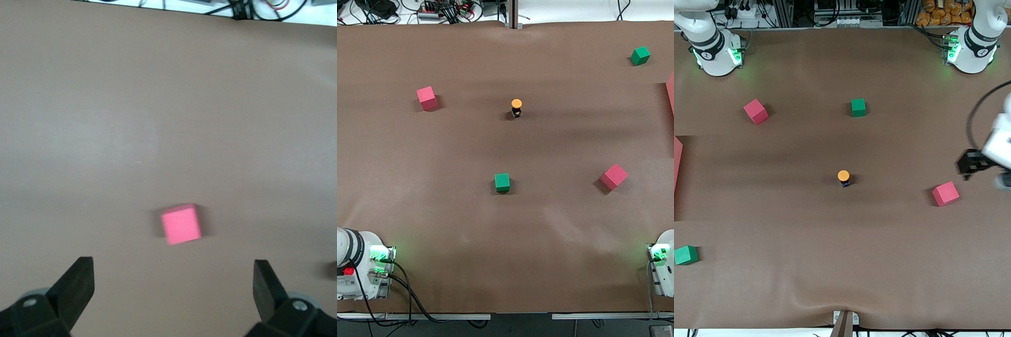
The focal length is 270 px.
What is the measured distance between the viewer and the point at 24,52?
0.60 m

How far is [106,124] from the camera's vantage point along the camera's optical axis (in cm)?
57.9

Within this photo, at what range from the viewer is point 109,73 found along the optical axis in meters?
0.58

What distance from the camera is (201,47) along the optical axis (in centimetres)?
55.2

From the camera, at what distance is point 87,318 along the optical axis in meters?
0.59

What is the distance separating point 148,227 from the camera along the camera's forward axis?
57.3 cm

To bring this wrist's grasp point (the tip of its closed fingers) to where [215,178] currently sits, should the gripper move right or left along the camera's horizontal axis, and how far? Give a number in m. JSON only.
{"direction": "right", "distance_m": 0.094}

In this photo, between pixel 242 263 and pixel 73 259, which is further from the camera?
pixel 73 259

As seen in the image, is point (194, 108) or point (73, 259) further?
point (73, 259)

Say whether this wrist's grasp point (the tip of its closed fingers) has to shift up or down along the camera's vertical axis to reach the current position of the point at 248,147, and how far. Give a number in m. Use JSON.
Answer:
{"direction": "up", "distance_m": 0.106}

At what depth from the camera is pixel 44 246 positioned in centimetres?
60.1

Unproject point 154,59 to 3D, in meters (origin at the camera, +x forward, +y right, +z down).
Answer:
(0.564, -0.027, -0.224)

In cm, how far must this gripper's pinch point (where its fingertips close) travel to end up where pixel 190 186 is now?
40.1

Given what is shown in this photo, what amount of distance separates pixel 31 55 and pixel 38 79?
5.2 cm

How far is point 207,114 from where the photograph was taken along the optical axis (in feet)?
1.82

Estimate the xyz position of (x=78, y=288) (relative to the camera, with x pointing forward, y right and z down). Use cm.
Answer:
(13.3, -4.3, 5.7)

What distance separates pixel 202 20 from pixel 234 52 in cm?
9.5

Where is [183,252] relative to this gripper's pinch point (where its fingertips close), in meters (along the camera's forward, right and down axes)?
(0.402, 0.029, 0.111)

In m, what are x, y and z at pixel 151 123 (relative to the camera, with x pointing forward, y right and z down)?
(0.568, -0.033, -0.093)

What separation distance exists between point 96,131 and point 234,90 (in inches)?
11.74

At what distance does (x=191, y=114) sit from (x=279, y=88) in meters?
0.18

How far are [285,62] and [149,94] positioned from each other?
0.933 feet

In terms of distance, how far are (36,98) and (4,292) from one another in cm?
42.3

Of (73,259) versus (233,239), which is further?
(73,259)

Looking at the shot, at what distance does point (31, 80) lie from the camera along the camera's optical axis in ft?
1.96
